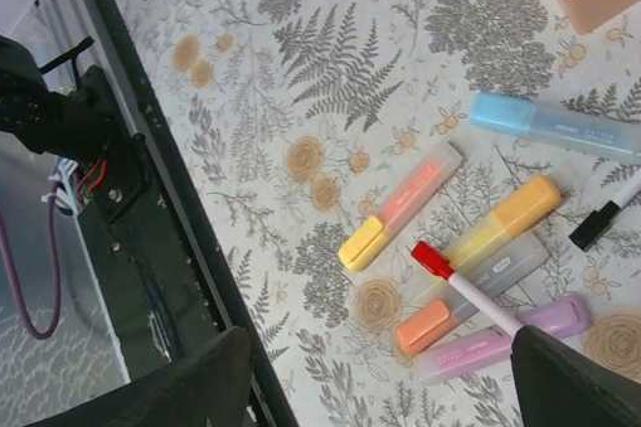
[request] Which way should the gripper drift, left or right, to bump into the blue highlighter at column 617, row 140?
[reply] right
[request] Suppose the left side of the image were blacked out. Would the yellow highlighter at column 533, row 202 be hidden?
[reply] no
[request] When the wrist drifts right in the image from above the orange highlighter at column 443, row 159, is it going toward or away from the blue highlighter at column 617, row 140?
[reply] toward
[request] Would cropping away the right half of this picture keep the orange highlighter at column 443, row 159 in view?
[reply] no
